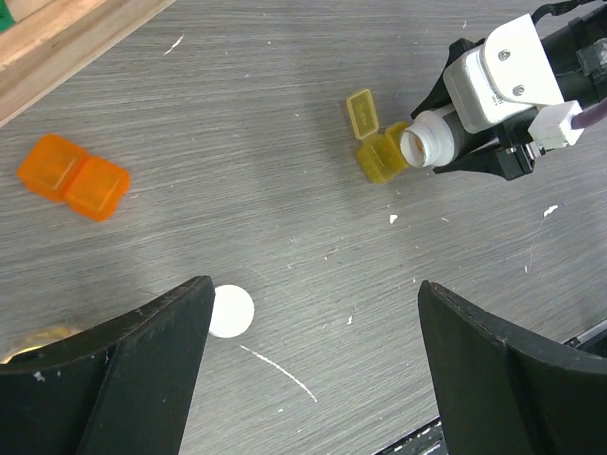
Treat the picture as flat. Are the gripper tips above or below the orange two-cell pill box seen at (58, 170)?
The gripper tips appear below the orange two-cell pill box seen at (58, 170) in the picture.
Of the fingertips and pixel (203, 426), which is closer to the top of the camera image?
The fingertips are nearer the top of the camera image than pixel (203, 426).
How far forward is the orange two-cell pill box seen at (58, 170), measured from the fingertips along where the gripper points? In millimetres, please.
It's 110 millimetres.
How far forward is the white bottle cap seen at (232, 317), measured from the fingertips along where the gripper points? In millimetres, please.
It's 59 millimetres.
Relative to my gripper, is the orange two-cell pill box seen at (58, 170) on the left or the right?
Left, that's it.
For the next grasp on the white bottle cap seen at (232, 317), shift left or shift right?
Left!
